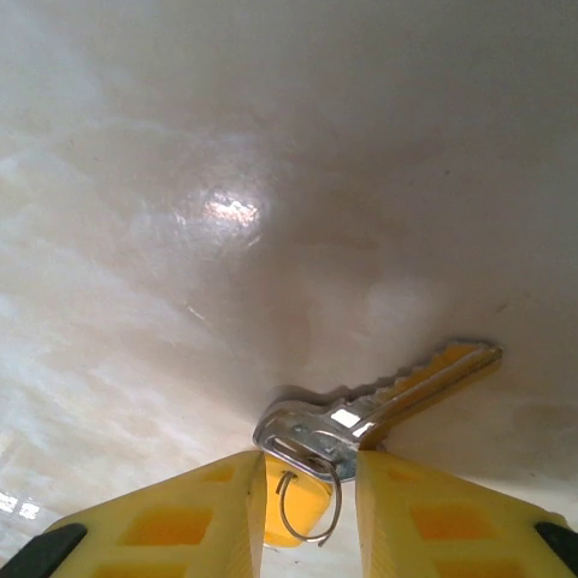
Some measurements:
Q1. Which way in the onboard image, up or down, gets the tool pointing at the key at (405, 391)?
A1. Up.

Q2. Left or right of the gripper: the key at (405, 391)?
A2. Right.

Q3. Estimate the camera's range to the key at (405, 391). Give it in meters. Roughly is fine.
A3. 0.08 m.

